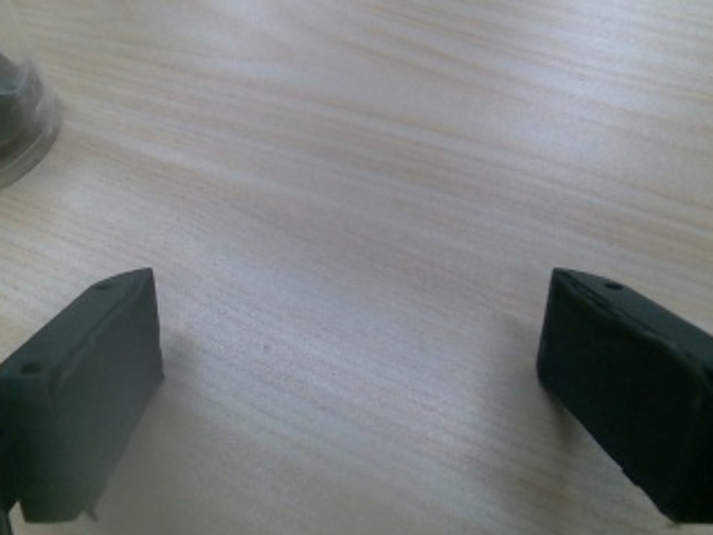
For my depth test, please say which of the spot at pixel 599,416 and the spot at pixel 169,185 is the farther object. spot at pixel 169,185
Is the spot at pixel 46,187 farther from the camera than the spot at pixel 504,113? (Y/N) N
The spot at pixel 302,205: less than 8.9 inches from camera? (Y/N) Y
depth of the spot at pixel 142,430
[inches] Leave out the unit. 3.7
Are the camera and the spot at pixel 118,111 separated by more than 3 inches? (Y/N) Y
